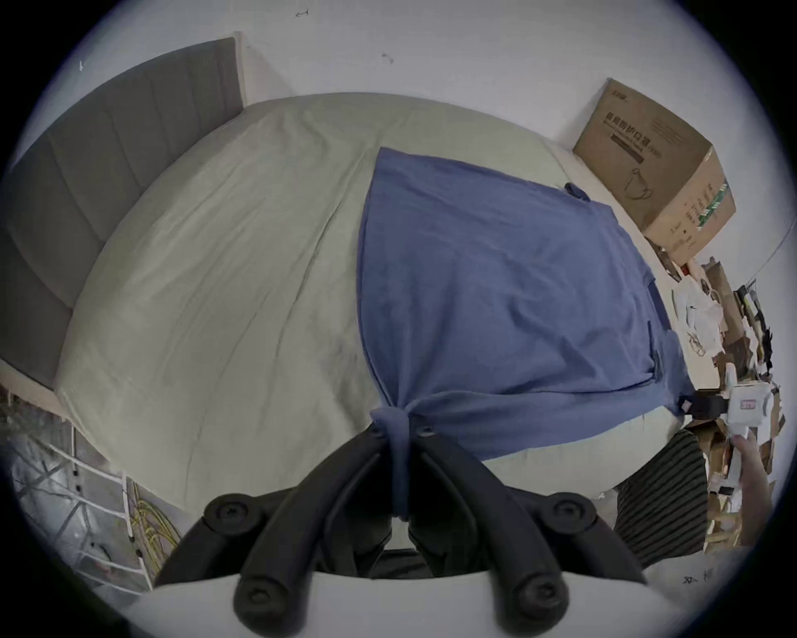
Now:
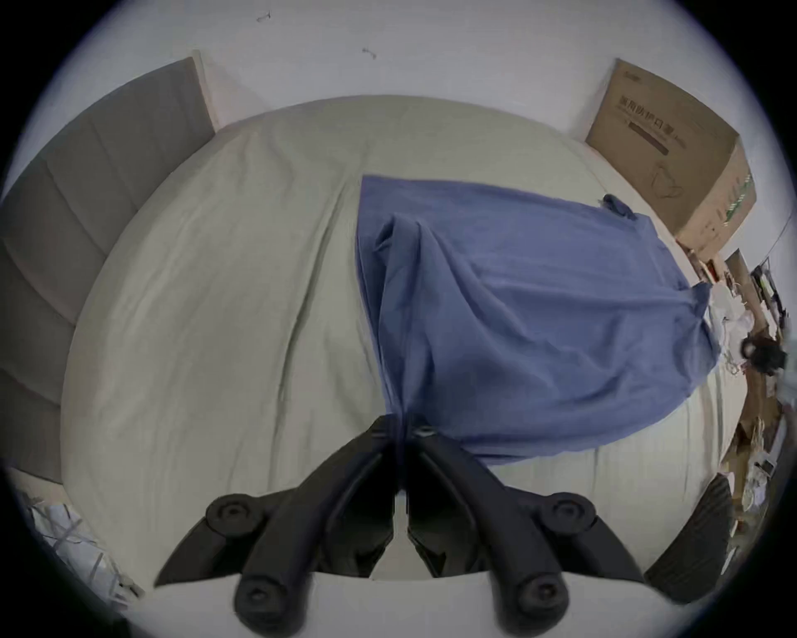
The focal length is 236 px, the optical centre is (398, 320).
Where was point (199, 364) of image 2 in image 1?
[256, 239]
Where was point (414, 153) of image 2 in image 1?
[418, 139]
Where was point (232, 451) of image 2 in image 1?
[277, 286]
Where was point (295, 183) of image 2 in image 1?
[330, 148]
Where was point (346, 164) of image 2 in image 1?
[368, 140]
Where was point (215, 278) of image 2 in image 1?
[271, 195]
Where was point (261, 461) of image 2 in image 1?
[300, 289]
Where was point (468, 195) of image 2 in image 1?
[453, 167]
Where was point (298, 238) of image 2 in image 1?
[336, 177]
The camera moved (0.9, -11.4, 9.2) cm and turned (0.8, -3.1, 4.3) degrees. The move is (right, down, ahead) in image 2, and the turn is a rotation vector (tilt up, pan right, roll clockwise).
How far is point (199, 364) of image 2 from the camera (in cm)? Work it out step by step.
In image 1: (256, 239)
Lens distortion: too large to triangulate
Depth by eye ≈ 14.8 cm
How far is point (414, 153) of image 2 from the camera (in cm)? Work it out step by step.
In image 1: (418, 139)
Lens distortion: too large to triangulate
Depth by eye ≈ 29.9 cm
